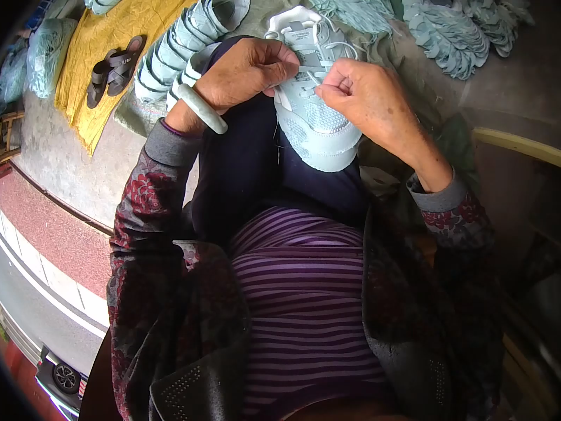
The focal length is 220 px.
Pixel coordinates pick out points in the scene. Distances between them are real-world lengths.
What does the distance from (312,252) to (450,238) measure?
7.65 inches

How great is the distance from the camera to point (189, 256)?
0.361 metres

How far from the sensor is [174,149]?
194 mm

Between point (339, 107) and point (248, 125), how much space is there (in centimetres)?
13.3

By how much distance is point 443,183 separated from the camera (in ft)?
0.596

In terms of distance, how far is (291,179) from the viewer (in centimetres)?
35.2

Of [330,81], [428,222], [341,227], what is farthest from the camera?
[341,227]

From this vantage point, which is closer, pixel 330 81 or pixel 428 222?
pixel 330 81

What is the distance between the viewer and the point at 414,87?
2.082 ft

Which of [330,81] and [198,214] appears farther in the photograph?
[198,214]

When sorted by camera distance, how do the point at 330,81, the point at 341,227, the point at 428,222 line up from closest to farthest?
the point at 330,81
the point at 428,222
the point at 341,227

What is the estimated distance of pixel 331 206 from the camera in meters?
0.334

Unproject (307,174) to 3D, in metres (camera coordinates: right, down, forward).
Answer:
(0.041, -0.056, 0.328)

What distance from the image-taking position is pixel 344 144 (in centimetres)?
26.3

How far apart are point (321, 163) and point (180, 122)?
0.654 ft

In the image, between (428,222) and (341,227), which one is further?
(341,227)

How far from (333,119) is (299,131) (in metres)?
0.053

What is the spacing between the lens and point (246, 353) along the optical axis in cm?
14.8

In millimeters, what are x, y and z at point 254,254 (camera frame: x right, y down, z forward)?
(-32, 55, 261)

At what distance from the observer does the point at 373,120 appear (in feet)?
0.585

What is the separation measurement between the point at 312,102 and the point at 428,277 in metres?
0.264

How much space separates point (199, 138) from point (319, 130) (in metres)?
0.144

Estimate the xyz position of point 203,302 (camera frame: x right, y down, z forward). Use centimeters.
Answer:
(-7.9, 9.2, 19.4)
